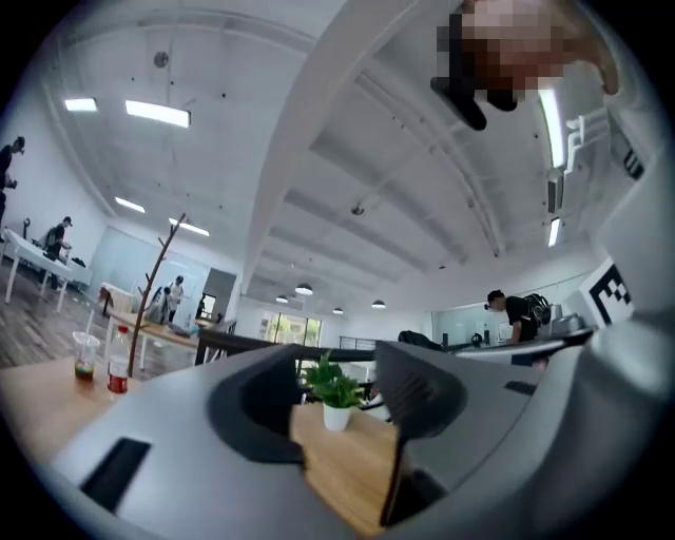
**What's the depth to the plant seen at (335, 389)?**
1.6 feet.

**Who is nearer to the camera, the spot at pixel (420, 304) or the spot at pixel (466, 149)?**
The spot at pixel (466, 149).

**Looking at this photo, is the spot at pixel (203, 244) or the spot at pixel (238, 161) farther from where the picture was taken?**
The spot at pixel (203, 244).

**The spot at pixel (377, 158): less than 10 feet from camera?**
Yep.

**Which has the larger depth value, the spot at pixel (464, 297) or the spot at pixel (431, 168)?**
The spot at pixel (464, 297).

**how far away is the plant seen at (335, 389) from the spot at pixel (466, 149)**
10.0 feet.

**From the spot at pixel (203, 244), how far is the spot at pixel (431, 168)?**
21.0 feet.

